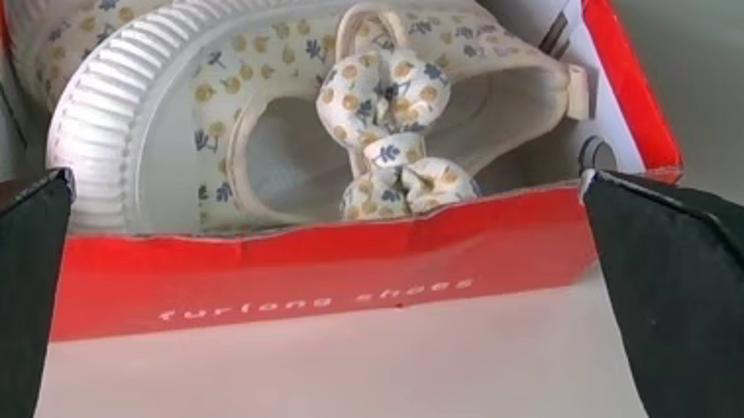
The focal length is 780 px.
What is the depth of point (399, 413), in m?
0.232
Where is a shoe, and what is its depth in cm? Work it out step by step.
Location: (185, 128)
Endpoints: (51, 125), (574, 91)
Size in the image = √((574 - 51)² + (125 - 91)²) = 524 px
Physical size ≈ 15.2 cm
Distance from the camera = focal length × physical size / size in the image = 780 × 15.2 / 524 = 22.6 cm
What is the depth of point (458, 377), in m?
0.239
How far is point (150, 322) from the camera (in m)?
0.231
